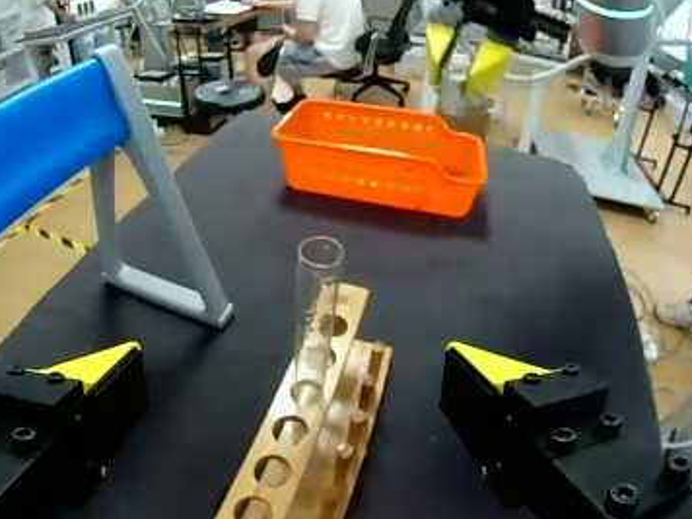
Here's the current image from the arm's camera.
Tell me the distance from the camera to pixel (x=179, y=69). Answer in a sentence.
Answer: From the viewpoint of this photo, pixel (x=179, y=69) is 221.2 centimeters away.
Where along the depth axis is pixel (x=436, y=481), counting from the camera? Tell me briefly.
Answer: The camera is separated from pixel (x=436, y=481) by 29.5 centimeters.
Along the viewing direction, how far away is pixel (x=632, y=220)? Tell me briefly.
Answer: The distance between the lens and pixel (x=632, y=220) is 190.3 centimeters.
Determine whether pixel (x=243, y=142) or pixel (x=339, y=366) is closer to the camera. Answer in a sentence.
Answer: Comparing pixel (x=243, y=142) with pixel (x=339, y=366), the nearer to the camera is pixel (x=339, y=366).
